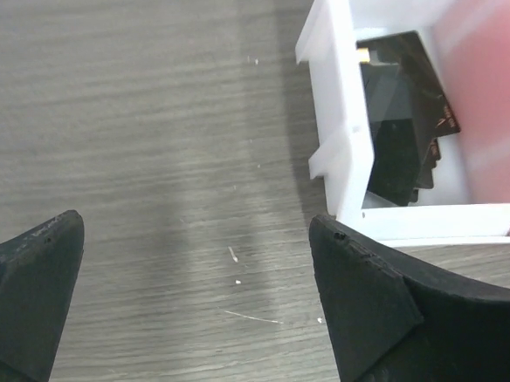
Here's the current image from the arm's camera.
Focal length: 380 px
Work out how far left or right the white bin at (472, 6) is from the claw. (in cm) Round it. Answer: 18 cm to the right, approximately.
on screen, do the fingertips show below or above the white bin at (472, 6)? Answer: In the picture, the fingertips are below the white bin at (472, 6).
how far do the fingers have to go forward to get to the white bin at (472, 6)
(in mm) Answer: 159 mm forward.
